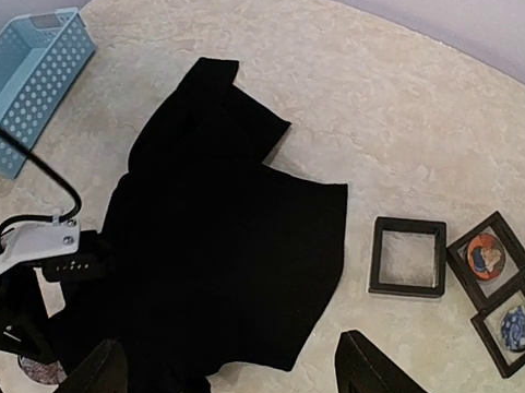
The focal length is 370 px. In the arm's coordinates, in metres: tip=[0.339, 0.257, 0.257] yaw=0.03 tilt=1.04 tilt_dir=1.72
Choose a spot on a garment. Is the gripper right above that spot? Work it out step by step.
Garment: at (224, 246)
Spot straight below the gripper: (281, 372)
Gap right in the image ≈ -0.047 m
Gap up in the image ≈ 0.125 m
Image right, in the arm's axes = (cos(yaw), sin(yaw)) = (cos(0.03), sin(0.03)) = (1.000, 0.030)
Image up, in the arm's axes = (-sin(yaw), cos(yaw)) = (-0.030, 1.000)
Move = gap right * image right + gap up * image up = -0.047 * (1.000, 0.030) + 0.125 * (-0.030, 1.000) = (-0.051, 0.124) m
New position = tip + move = (0.339, 0.257) + (-0.051, 0.124) = (0.288, 0.381) m
Distance to move = sqrt((-0.051)^2 + 0.124^2) = 0.134 m
Lined up (within 0.02 m)? 0.134 >= 0.02, so no
